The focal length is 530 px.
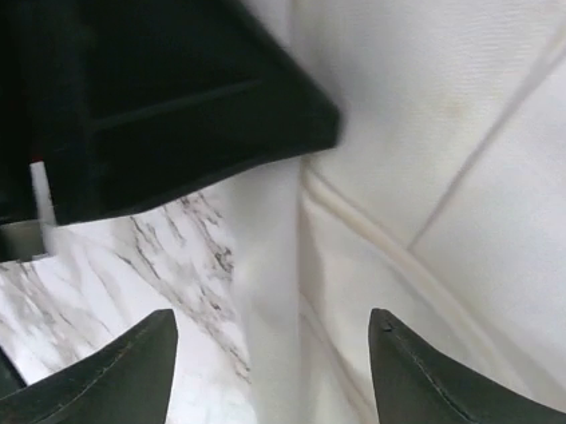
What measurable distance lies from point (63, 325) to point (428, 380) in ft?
0.79

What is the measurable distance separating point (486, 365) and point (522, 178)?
2.47 inches

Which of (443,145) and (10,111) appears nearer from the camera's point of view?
(10,111)

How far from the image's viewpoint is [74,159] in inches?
4.30

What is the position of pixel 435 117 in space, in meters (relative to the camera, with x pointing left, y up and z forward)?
(-0.045, 0.028, 0.155)

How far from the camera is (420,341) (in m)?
0.11

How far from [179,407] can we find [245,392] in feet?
0.15

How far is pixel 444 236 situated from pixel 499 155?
2.9 centimetres

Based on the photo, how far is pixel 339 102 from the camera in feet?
0.55

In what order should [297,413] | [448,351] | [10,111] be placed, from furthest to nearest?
[297,413], [448,351], [10,111]

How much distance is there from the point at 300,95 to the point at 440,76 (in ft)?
0.13

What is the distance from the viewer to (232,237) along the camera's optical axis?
0.673 feet

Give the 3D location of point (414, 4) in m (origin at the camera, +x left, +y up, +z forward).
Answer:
(-0.037, 0.058, 0.150)

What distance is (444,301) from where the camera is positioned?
0.17 m

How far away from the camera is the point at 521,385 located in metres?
0.16

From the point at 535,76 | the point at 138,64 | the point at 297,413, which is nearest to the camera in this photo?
the point at 138,64

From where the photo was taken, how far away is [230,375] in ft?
0.74

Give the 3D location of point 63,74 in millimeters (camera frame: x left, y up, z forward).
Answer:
(40, 25, 99)

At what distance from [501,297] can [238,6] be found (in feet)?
0.37

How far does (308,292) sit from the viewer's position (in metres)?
0.19

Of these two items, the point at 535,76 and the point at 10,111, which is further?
the point at 535,76

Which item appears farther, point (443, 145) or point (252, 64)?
point (443, 145)

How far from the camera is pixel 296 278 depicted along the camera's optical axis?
0.19 m
